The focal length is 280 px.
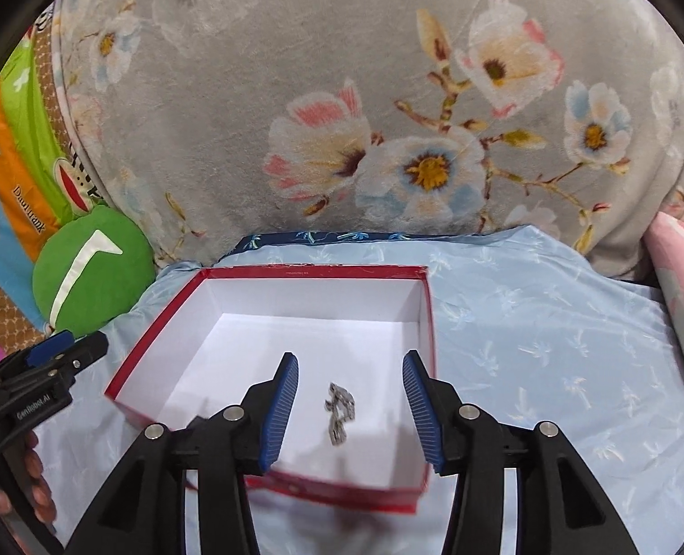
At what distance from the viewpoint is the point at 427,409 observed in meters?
0.079

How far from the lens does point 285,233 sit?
498mm

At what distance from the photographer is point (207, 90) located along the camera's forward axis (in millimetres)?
318

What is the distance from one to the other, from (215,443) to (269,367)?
11.37 inches

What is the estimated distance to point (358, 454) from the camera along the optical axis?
230 mm

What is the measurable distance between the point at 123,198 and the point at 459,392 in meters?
0.746

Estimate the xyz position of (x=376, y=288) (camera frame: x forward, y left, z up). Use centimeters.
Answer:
(34.6, -4.2, -1.4)

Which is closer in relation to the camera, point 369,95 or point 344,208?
point 369,95

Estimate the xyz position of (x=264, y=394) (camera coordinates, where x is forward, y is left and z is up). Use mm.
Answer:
(85, 26, -39)

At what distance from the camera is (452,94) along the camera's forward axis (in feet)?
0.978

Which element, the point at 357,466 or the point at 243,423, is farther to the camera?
the point at 357,466

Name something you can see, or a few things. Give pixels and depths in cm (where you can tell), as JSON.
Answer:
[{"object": "silver metal watch", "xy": [340, 412], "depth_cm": 26.7}, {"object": "pink pillow", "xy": [681, 281]}]

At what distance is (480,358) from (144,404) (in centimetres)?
42.4

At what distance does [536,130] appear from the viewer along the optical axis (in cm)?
30.2

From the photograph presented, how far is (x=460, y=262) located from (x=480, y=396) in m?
0.218

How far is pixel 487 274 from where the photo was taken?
1.269ft

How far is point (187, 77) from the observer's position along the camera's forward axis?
29.9 cm

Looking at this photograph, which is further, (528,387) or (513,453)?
(528,387)
